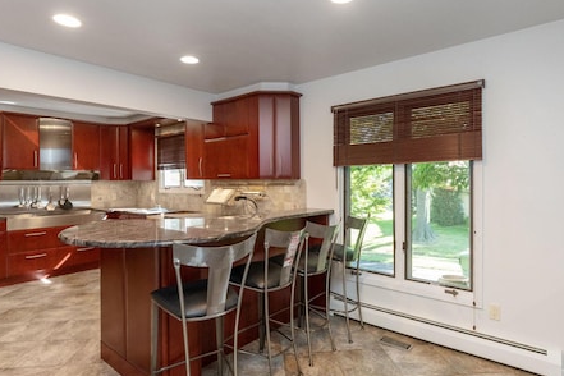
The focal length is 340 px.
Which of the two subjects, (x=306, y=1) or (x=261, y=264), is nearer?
(x=306, y=1)

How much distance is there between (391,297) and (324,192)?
3.94 ft

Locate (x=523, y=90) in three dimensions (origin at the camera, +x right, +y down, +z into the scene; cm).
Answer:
(173, -70, 241)

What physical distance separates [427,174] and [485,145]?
1.71 ft

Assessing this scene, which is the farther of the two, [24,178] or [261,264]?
[24,178]

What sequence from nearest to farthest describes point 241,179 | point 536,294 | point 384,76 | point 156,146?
point 536,294 < point 384,76 < point 241,179 < point 156,146

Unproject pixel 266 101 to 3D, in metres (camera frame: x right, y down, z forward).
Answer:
(-0.16, -0.92, 3.67)

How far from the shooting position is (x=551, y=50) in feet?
7.51

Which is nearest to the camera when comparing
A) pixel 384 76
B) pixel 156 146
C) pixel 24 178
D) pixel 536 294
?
pixel 536 294

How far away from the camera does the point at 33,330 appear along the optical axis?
10.3 ft

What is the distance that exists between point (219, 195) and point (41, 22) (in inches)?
91.3

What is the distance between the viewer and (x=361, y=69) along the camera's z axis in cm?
327

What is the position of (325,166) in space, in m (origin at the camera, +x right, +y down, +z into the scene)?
(0.46, -0.22, 3.59)

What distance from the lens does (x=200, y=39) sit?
8.38 feet

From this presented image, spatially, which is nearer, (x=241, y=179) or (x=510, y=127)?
(x=510, y=127)

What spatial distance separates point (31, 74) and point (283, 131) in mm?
2204

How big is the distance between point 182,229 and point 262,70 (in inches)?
70.3

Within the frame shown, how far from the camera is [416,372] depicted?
2.41m

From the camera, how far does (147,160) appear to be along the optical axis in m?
5.82

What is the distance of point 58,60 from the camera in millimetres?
2890

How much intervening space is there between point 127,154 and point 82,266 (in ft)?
6.05

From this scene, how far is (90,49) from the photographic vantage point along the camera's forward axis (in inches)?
108

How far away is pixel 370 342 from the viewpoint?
9.44 ft
